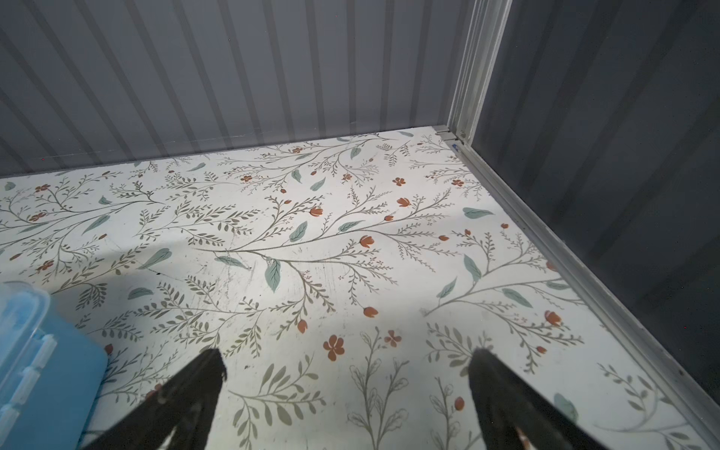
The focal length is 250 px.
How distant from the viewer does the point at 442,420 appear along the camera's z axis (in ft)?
0.526

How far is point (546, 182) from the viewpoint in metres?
0.325

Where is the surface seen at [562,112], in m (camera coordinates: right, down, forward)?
(0.250, -0.116, 0.292)

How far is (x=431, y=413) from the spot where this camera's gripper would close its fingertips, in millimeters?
111

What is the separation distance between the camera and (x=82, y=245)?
0.284m

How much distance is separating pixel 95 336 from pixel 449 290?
30.3cm

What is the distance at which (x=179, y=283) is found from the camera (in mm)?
242

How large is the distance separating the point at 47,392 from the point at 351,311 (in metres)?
0.193

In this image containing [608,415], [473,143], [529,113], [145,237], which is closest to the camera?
[608,415]

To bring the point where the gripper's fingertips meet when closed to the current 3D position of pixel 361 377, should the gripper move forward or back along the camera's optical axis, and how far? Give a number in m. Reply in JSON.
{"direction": "forward", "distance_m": 0.085}

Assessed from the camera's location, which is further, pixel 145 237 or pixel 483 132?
pixel 483 132

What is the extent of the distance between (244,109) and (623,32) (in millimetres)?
465

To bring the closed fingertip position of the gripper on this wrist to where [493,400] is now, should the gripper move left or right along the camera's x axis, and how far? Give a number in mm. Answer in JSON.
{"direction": "right", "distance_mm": 48}

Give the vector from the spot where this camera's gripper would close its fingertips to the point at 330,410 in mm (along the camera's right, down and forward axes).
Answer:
(-10, 68, 73)

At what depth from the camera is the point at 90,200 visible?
34.0 centimetres

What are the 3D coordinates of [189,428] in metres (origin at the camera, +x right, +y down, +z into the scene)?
(-0.049, 0.061, 0.079)

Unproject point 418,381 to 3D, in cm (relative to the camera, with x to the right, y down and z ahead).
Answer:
(5.0, 10.6, 17.6)

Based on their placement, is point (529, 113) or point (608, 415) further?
point (529, 113)

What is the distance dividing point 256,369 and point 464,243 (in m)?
0.217

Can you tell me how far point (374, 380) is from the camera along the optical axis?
178 millimetres

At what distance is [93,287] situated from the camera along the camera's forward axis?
244 millimetres

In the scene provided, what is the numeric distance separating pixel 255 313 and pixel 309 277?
0.178 feet

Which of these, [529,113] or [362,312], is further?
[529,113]

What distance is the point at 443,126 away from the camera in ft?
1.587

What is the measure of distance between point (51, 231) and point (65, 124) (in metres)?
0.205

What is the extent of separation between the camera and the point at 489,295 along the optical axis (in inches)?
8.57

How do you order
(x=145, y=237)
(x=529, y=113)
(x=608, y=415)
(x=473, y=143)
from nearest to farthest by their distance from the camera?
(x=608, y=415)
(x=145, y=237)
(x=529, y=113)
(x=473, y=143)
